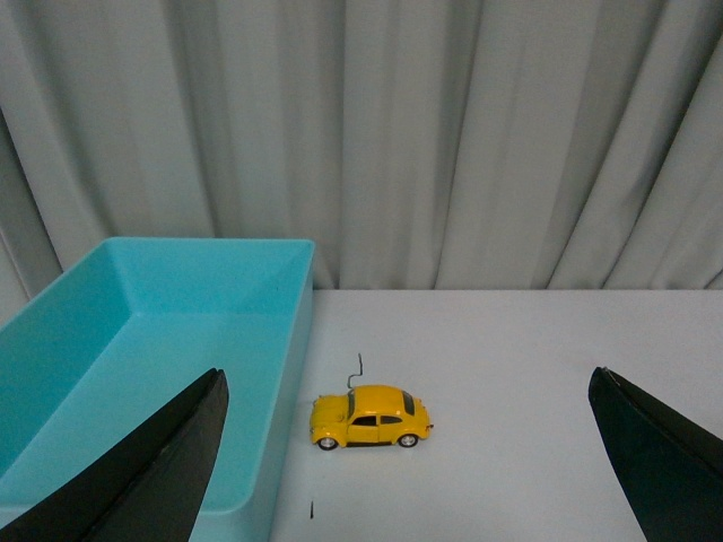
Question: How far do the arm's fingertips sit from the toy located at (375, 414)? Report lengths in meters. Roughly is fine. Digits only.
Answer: 0.29

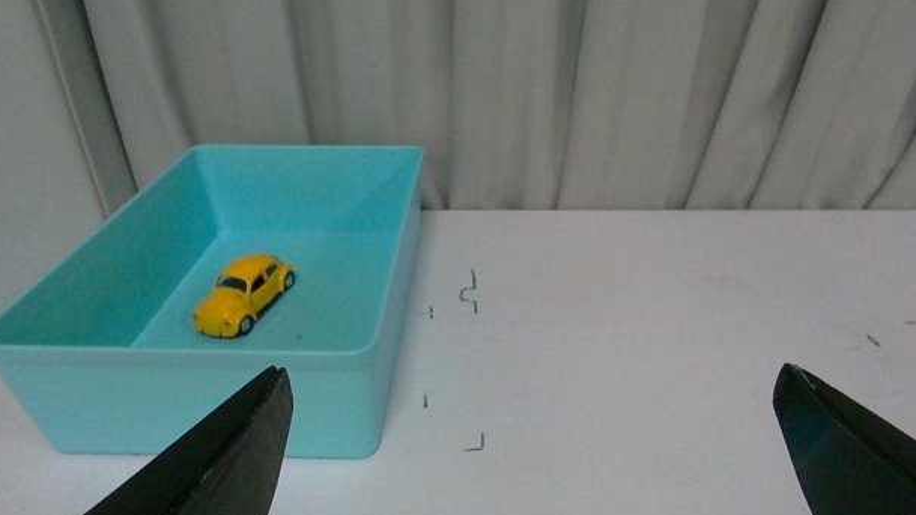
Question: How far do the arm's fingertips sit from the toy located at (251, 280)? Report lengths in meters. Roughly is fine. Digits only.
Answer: 0.44

